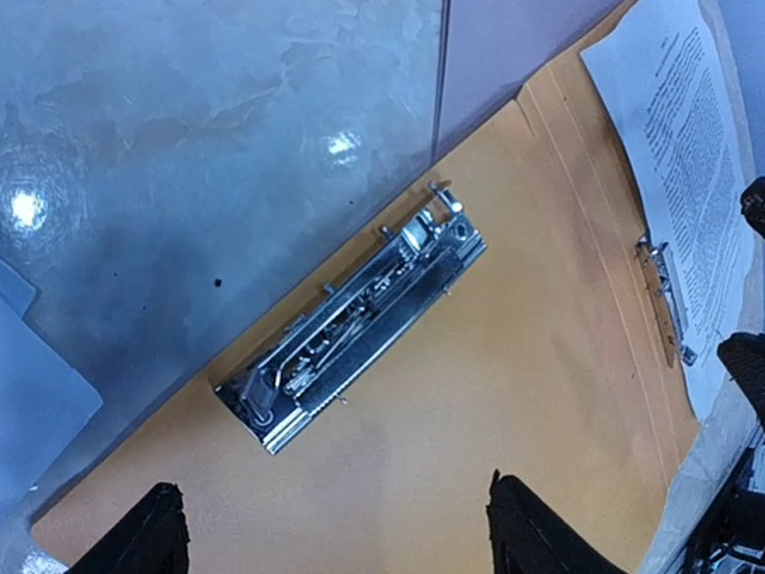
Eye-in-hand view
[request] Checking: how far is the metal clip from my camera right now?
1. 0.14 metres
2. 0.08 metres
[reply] 1.
